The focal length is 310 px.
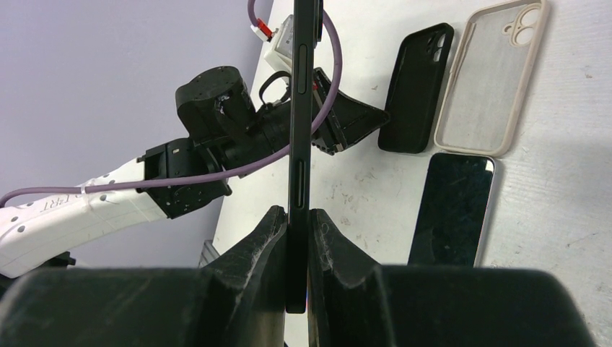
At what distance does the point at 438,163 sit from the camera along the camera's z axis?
13.14 inches

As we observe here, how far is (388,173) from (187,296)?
15.12 inches

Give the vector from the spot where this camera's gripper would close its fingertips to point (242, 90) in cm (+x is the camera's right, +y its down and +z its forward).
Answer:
(-5.6, -9.7, 15.0)

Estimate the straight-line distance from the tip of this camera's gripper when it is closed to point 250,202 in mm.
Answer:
566

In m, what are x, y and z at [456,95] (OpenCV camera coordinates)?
(0.166, -0.084, 0.338)

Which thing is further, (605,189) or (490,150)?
(490,150)

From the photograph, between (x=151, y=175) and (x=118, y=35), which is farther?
(x=118, y=35)

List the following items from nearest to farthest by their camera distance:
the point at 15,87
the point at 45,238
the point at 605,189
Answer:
1. the point at 605,189
2. the point at 45,238
3. the point at 15,87

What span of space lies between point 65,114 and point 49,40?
146mm

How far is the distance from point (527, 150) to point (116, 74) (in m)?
0.766

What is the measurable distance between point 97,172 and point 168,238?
23.8cm

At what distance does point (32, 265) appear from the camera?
33.9cm

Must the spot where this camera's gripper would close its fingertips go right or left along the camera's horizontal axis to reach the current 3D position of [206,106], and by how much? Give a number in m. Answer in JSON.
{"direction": "left", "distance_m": 0.087}

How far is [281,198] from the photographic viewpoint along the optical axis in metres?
0.596

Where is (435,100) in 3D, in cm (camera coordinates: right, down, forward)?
(15.1, -8.3, 35.7)

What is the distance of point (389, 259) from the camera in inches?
14.62

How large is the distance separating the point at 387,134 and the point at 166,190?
10.74 inches

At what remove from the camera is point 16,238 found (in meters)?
0.315

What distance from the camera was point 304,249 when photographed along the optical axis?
0.112 meters

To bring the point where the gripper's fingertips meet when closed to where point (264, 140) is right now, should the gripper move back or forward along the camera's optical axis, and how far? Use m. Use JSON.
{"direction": "forward", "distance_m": 0.191}

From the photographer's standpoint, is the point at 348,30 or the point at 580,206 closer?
the point at 580,206

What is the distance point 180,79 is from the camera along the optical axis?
2.489ft

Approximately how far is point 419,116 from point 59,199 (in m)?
0.412

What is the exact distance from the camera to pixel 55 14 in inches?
24.21

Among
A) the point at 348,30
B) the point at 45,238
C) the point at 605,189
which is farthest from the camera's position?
the point at 348,30

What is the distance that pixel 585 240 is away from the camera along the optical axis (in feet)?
0.761

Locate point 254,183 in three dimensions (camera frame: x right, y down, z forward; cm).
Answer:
(-11.1, 2.5, 70.5)
